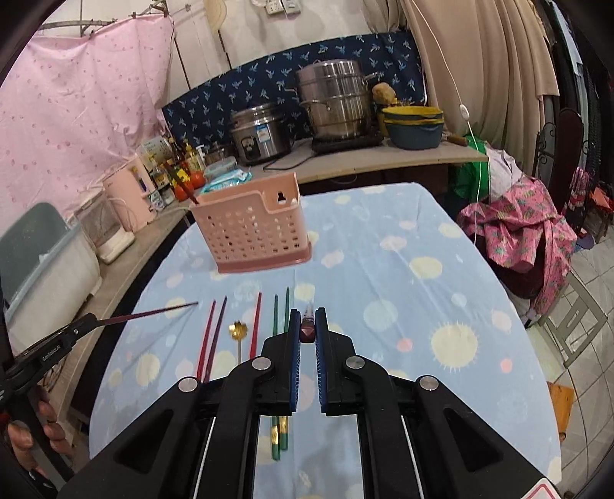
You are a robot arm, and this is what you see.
Looking at this photo, is the spot at x=480, y=378 farther from the camera than the maroon chopstick seen at x=154, y=310? (yes/no)
no
Is the spot at x=182, y=297 more in the foreground than the spot at x=354, y=121? (yes/no)
yes
Give the 3D distance separating the spot at x=480, y=378 and the maroon chopstick seen at x=154, y=310. Measure in cm.
Roughly 54.6cm.
Distance of the spot at x=402, y=351 from the lens? Measure in cm.
Close to 24.9cm.
depth from camera for the spot at x=399, y=256
Measure in cm.
37.3cm.
Work out how far the spot at x=170, y=377 is from the camera's viewpoint. Measure in cm.
I'd estimate 27.8cm.
Distance between the spot at x=404, y=327 and the spot at x=170, y=377 please
Measure in cm.
Best guess: 33.8cm.
How far do you reckon the spot at x=182, y=297 is from the spot at x=399, y=256? Measure in cm.
Approximately 40.4cm.
